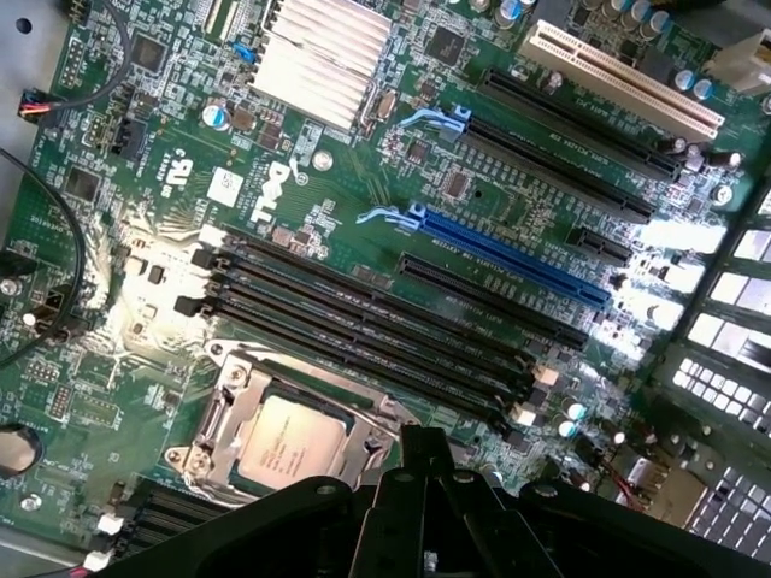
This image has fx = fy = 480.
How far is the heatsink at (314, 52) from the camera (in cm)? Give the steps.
Real size ≈ 4.1 cm
Edges: (270, 35), (373, 76)
Size in pixels = √((373 - 270)² + (76 - 35)²) = 111 px
Depth = focal length × real size / size in pixels = 480 × 4.1 / 111 = 17.7 cm
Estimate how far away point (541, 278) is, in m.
0.200
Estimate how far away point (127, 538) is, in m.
0.212
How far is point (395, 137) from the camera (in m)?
0.194
